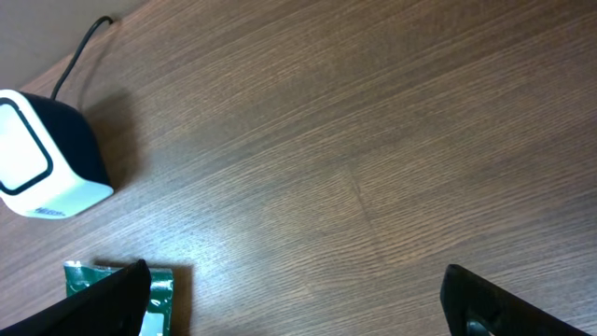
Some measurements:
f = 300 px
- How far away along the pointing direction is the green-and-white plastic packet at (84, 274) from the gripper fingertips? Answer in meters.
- The green-and-white plastic packet at (84, 274) is 0.174 meters ahead.
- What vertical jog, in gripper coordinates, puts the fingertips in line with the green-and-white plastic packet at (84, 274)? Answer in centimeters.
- For the arm to point straight at the green-and-white plastic packet at (84, 274), its up/down shift in the end effector's frame is 17.0 centimeters down.
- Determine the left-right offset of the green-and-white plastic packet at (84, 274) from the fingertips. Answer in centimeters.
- I'd say 23.1 centimeters to the left.
